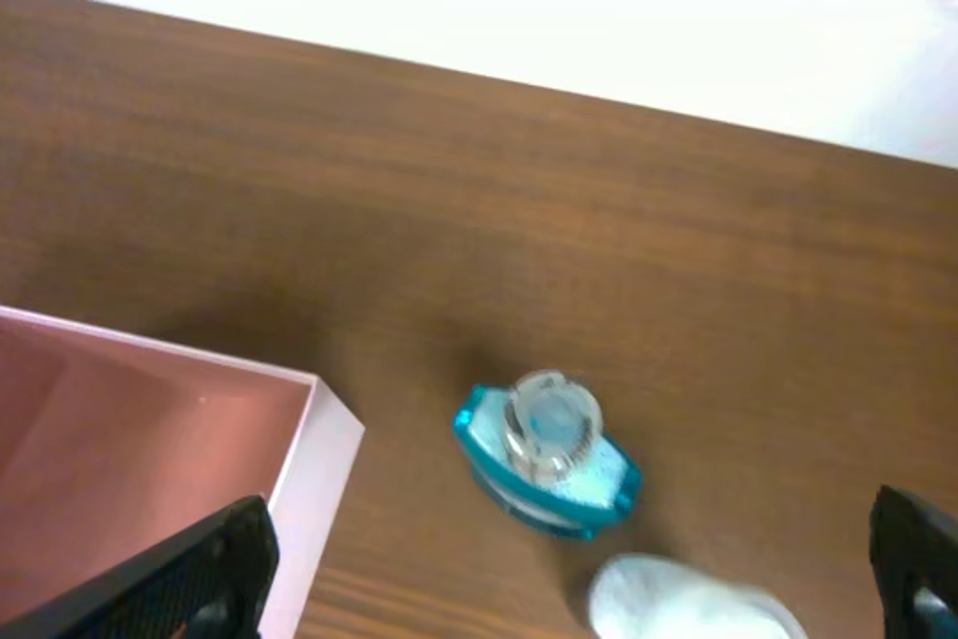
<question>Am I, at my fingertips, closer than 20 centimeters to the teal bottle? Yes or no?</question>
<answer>yes</answer>
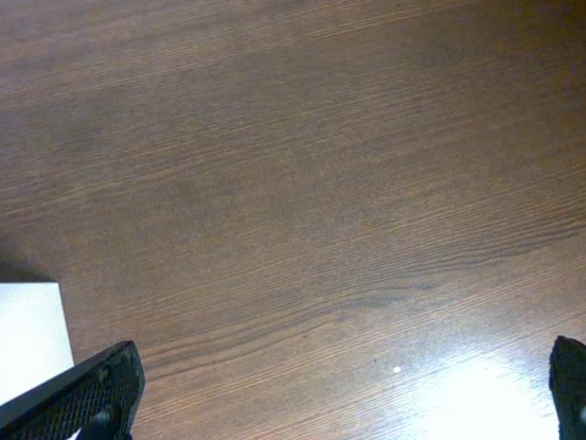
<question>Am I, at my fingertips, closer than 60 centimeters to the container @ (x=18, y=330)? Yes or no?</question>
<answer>yes</answer>
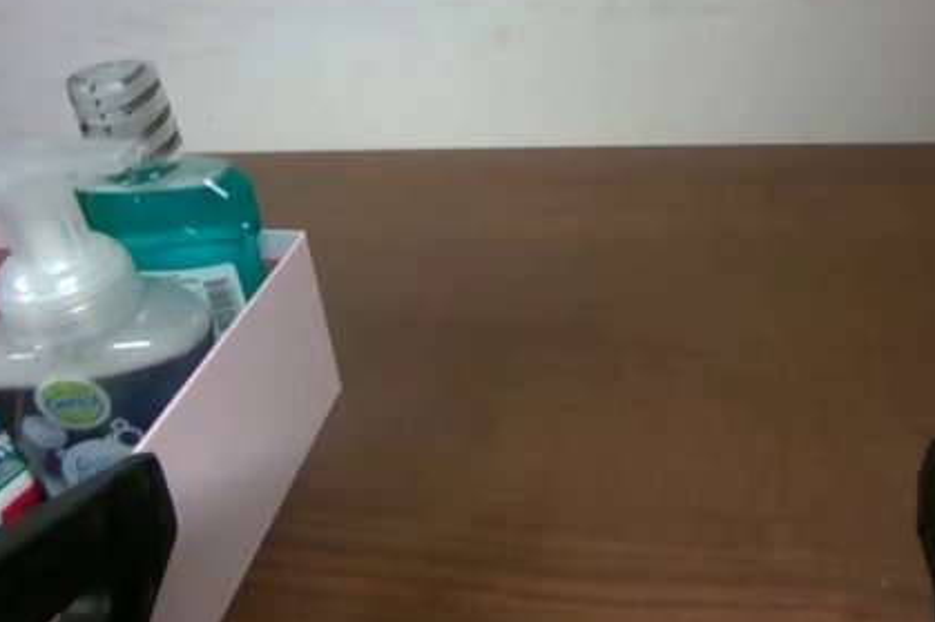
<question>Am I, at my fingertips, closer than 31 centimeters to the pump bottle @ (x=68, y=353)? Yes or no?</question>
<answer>yes</answer>
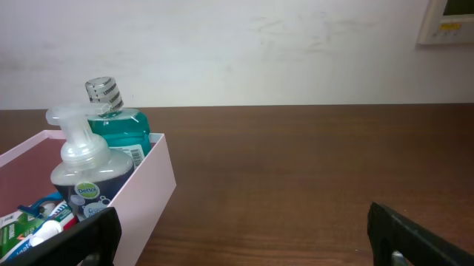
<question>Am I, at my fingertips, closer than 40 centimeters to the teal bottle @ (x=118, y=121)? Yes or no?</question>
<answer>yes</answer>
